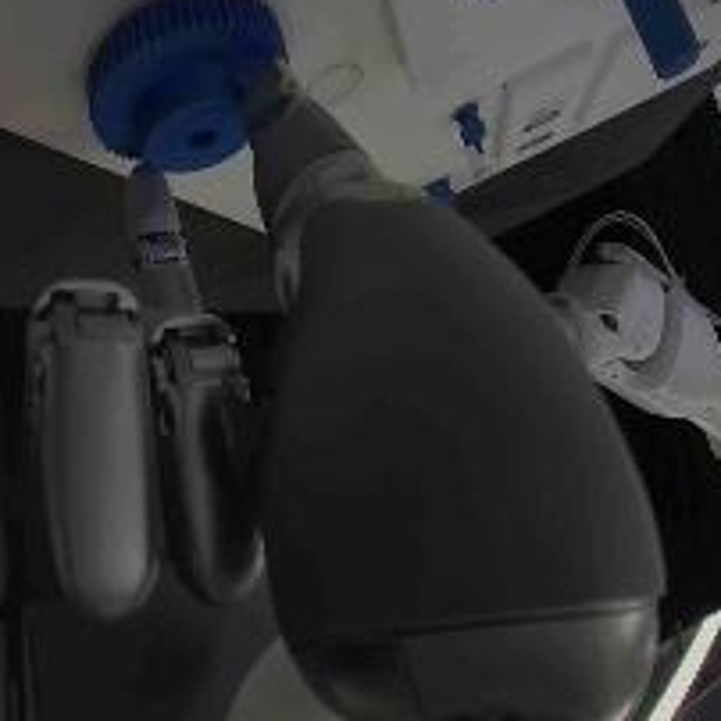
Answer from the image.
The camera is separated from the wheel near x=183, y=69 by 0.103 m.
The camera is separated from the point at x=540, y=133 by 0.294 m.
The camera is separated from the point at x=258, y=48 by 0.111 m.
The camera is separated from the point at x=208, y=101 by 0.107 m.
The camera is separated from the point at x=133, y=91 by 0.103 m.
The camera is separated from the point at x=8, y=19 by 0.076 m.
